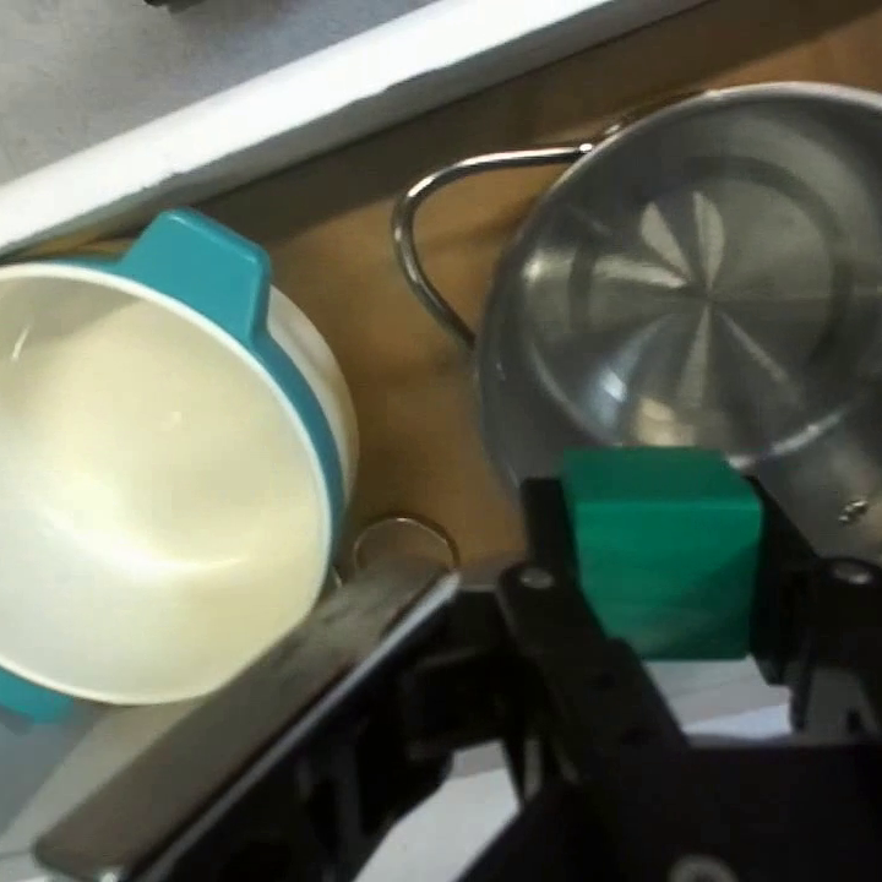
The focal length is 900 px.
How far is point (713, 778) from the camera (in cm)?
8.3
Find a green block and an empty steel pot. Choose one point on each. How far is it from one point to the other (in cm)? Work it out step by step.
Green block: at (670, 565), depth ≈ 14.3 cm
Empty steel pot: at (749, 281), depth ≈ 23.3 cm
Difference across the image ≈ 7.2 cm
Depth difference = 23.3 - 14.3 = 9.0 cm
Total distance = sqrt(difference across the image^2 + depth difference^2) = sqrt(7.2^2 + 9.0^2) = 11.5 cm
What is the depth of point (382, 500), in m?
0.297
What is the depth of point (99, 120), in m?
0.749
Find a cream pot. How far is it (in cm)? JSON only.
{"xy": [88, 490], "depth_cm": 29.7}
